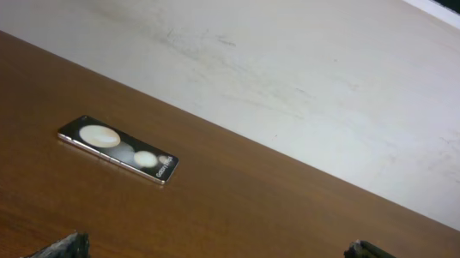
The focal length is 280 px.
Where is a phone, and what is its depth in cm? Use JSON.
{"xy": [89, 134], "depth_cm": 40.1}
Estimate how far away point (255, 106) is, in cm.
60.4
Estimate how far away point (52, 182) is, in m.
0.310
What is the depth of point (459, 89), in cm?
55.1
